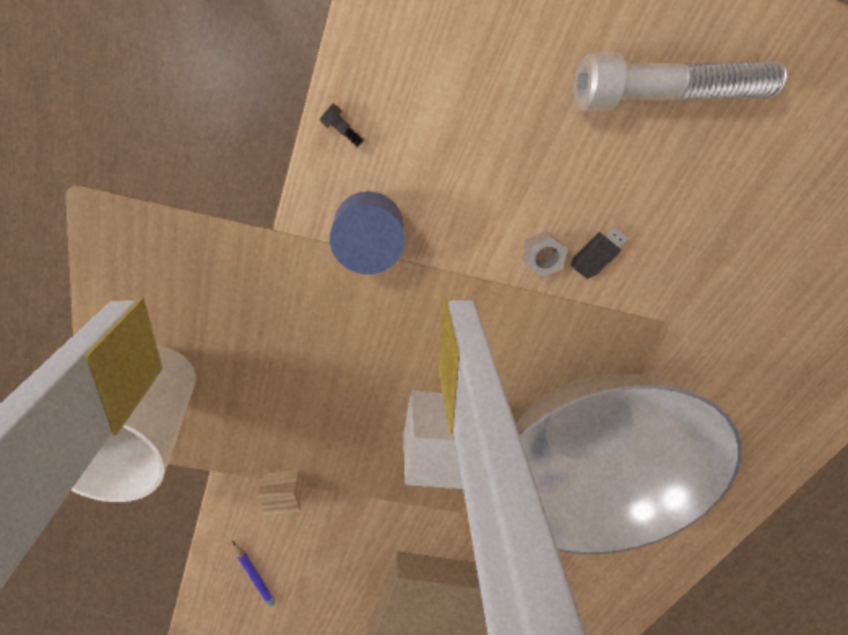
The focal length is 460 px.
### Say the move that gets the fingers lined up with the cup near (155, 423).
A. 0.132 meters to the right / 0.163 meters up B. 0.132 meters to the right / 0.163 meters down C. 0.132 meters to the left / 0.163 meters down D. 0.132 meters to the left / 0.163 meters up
C

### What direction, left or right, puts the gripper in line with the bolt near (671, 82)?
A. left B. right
B

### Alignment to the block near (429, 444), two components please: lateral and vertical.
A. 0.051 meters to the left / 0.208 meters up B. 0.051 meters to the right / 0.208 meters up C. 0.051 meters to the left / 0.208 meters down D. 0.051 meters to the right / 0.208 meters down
D

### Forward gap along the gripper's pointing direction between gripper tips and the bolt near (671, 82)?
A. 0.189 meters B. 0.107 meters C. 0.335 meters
A

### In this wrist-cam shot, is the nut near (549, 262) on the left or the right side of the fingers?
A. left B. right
B

